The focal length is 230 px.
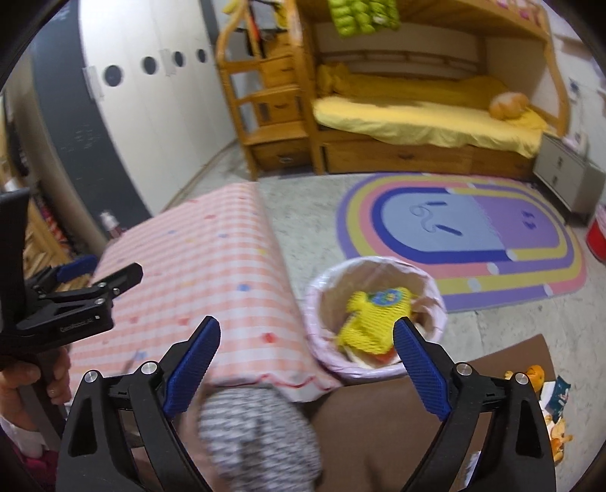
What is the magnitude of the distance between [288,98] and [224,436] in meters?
1.72

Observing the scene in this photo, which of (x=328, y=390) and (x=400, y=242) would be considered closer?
(x=328, y=390)

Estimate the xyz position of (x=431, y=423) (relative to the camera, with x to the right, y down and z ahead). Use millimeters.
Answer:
(172, 228, 225)

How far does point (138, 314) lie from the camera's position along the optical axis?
0.990 feet

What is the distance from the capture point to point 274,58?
4.467 ft

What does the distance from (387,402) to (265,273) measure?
265 millimetres

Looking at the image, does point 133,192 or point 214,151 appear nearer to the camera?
point 133,192

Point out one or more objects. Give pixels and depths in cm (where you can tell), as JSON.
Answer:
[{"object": "red container", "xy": [597, 238]}, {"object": "yellow mesh net", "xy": [373, 322]}, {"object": "rainbow rug", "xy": [466, 231], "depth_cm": 85.4}, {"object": "white-lined trash bin", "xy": [436, 299], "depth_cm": 39.3}, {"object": "wooden bunk bed", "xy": [417, 114], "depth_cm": 106.3}, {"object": "white wardrobe", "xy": [159, 114], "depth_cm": 120.0}]

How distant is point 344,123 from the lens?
3.589ft

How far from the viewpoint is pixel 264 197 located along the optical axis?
1319 mm

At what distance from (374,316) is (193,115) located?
206.0 cm

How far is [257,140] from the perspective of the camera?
1.32 m

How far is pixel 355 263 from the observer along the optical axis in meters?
0.50

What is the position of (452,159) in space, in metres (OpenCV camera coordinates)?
(0.874, -0.587, 1.112)

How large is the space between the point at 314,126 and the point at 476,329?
122.9cm

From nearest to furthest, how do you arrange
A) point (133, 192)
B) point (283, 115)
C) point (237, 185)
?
point (237, 185) → point (133, 192) → point (283, 115)

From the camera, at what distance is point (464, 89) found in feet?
4.67

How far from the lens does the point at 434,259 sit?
0.79m
